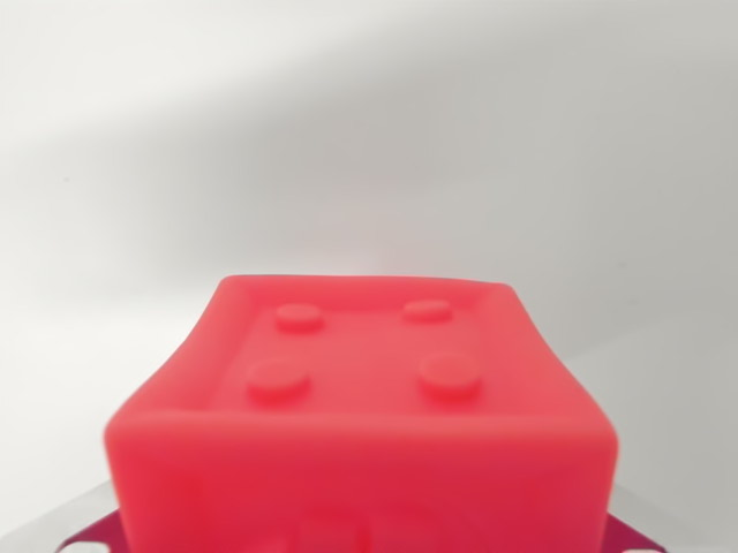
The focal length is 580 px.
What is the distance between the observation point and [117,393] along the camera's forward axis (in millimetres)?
165

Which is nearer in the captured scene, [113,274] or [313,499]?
[313,499]

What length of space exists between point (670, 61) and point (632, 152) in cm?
2.2

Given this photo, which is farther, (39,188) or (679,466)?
(679,466)

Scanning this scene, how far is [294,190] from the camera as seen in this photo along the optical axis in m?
0.15

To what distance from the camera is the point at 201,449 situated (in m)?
0.06

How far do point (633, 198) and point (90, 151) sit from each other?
0.14 metres

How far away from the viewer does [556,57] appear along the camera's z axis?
139mm

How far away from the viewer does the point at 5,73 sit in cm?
14.1

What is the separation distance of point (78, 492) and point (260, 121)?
0.12 m

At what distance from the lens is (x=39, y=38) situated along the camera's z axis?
138 mm

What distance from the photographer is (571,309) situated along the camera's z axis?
157mm

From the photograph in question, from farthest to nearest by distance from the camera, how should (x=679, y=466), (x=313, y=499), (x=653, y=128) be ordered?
(x=679, y=466)
(x=653, y=128)
(x=313, y=499)

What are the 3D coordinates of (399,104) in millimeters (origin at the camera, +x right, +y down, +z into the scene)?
(5, -42, 142)

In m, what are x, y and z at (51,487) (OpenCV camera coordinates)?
(-0.096, 0.062, 0.173)

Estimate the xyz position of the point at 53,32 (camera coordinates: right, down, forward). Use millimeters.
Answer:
(-76, -58, 138)

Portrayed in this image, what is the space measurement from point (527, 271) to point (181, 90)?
9.8cm

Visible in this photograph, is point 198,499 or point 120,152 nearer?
point 198,499

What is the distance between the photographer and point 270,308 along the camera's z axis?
0.09m

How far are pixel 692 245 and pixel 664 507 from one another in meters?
0.08

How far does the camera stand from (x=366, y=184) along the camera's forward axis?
148 millimetres

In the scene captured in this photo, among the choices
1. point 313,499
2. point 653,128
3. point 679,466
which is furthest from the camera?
point 679,466

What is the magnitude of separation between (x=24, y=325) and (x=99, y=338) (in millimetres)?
20
